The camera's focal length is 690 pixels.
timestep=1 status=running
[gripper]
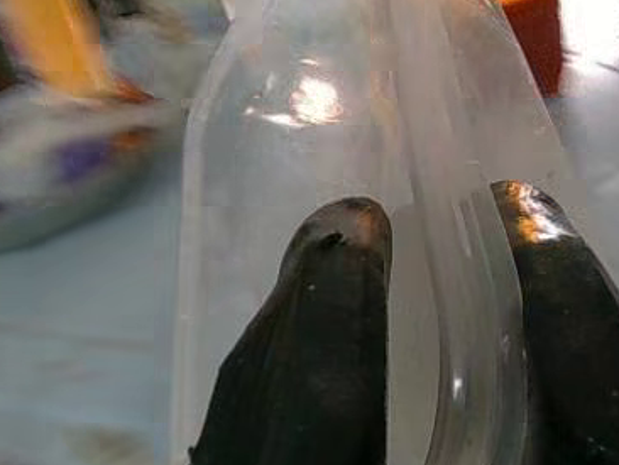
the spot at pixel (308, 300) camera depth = 7 cm.
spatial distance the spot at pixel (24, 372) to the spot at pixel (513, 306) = 26 cm.
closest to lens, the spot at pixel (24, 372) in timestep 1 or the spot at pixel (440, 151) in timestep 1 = The spot at pixel (440, 151) in timestep 1.
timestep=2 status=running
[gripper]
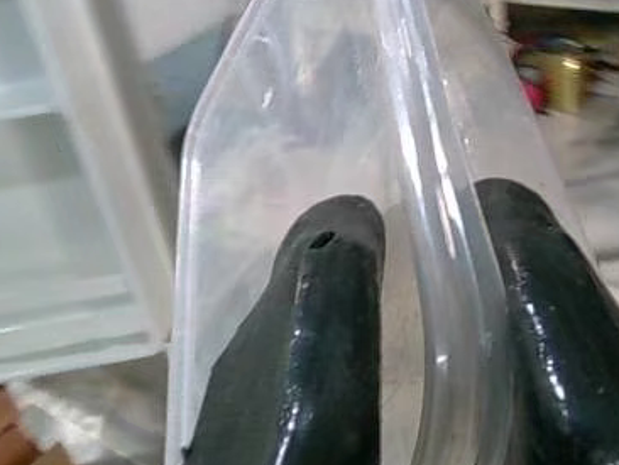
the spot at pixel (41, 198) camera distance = 84 cm.
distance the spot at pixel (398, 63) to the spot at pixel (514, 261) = 4 cm.
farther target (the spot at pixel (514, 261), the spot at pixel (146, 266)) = The spot at pixel (146, 266).
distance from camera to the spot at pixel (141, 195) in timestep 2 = 81 cm.
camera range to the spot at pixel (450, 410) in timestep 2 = 7 cm.
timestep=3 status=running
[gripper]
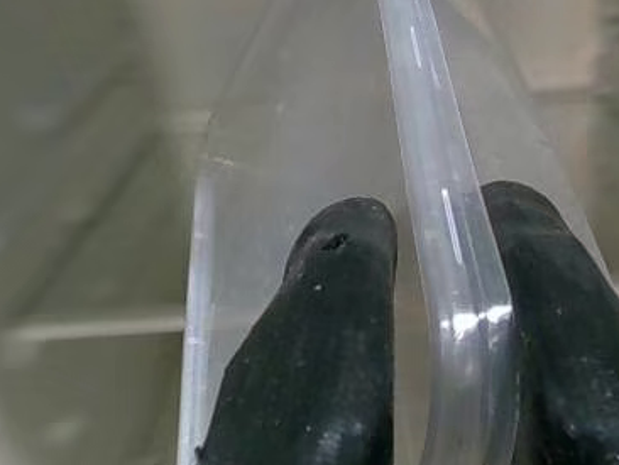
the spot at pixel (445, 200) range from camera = 8 cm.
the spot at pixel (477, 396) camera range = 7 cm.
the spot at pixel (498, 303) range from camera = 7 cm.
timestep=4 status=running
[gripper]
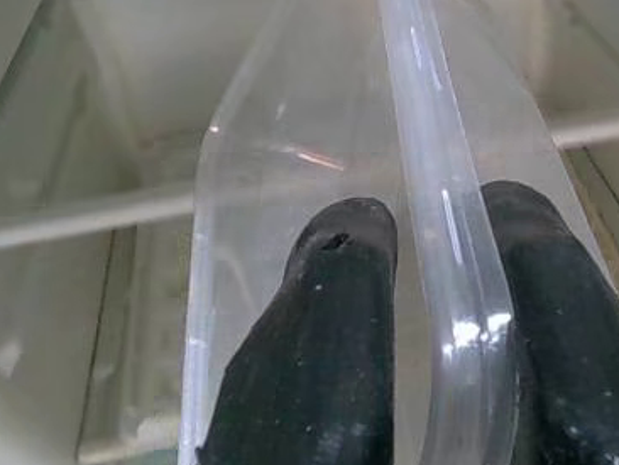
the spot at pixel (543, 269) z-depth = 7 cm.
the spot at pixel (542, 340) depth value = 6 cm.
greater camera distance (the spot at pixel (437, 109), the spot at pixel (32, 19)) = The spot at pixel (32, 19).
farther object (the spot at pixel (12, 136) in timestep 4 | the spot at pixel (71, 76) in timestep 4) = The spot at pixel (71, 76) in timestep 4.
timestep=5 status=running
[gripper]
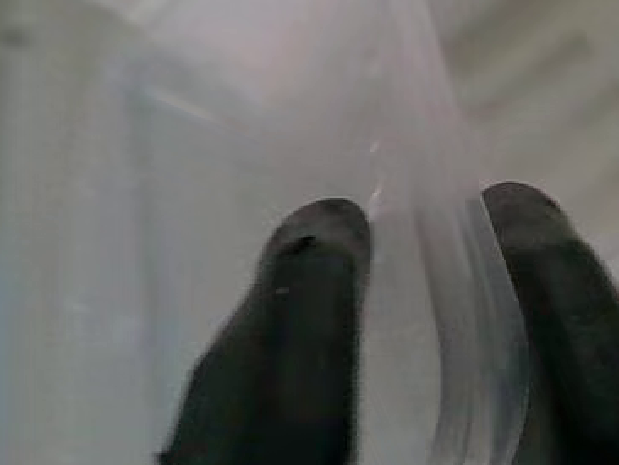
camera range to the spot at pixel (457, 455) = 8 cm.
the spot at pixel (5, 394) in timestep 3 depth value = 34 cm.
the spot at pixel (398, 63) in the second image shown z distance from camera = 9 cm.
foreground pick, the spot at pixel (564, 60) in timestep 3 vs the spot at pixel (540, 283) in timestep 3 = The spot at pixel (540, 283) in timestep 3.
